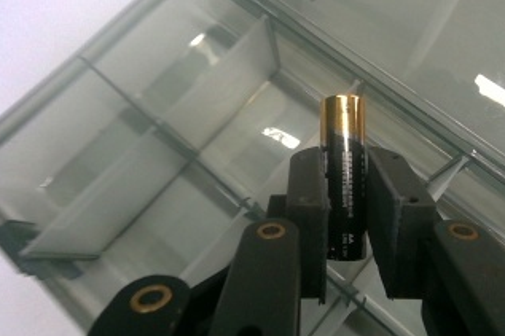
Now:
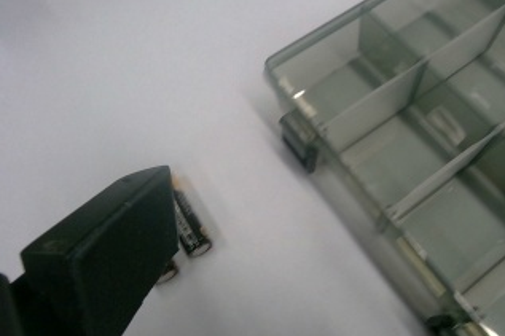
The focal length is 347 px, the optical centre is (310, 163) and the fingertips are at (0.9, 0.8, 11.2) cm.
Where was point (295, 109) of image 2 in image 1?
[9, 221]
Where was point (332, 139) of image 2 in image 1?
[58, 249]
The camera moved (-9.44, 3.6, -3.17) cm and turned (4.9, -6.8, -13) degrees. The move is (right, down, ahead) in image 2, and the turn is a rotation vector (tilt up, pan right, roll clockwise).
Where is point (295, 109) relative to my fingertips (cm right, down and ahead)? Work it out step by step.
In image 1: (9, 221)
Lens distortion: small
With the camera's turn undone = (9, 221) rotated by (-4.9, 6.8, 13) degrees = (64, 185)
Disparity in x = 64 - 295 = -231 px
Pixels from centre = 64 - 310 = -246 px
Depth = (focal length · move right - pixels from centre · move ahead) / disparity = (347 · (-9.44) - (-246) · (-3.17)) / (-231) = (-3275.68 - 779.82) / (-231) = -4055.5 / (-231) = 17.6 cm
Right of the camera = (x - centre x) · depth / focal length = (295 - 310) · 17.6 / 347 = -0.8 cm
Down from the camera = (y - centre y) · depth / focal length = (109 - 163) · 17.6 / 347 = -2.7 cm
From the fingertips = (right, down, depth) - fingertips = (-0.8, -2.7, 17.6) - (0.9, 0.8, 11.2) = (-1.7, -3.5, 6.4) cm
Between the fingers? no
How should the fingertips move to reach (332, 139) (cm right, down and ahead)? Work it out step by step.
In image 1: (58, 249)
Lens distortion: small
With the camera's turn undone = (58, 249) rotated by (-4.9, 6.8, 13) degrees = (97, 221)
Disparity in x = 97 - 332 = -235 px
Pixels from centre = 97 - 310 = -213 px
Depth = (focal length · move right - pixels from centre · move ahead) / disparity = (347 · (-9.44) - (-213) · (-3.17)) / (-235) = (-3275.68 - 675.21) / (-235) = -3950.89 / (-235) = 16.8 cm
Right of the camera = (x - centre x) · depth / focal length = (332 - 310) · 16.8 / 347 = 1.1 cm
Down from the camera = (y - centre y) · depth / focal length = (139 - 163) · 16.8 / 347 = -1.2 cm
From the fingertips = (right, down, depth) - fingertips = (1.1, -1.2, 16.8) - (0.9, 0.8, 11.2) = (0.2, -2.0, 5.6) cm
Between the fingers? no
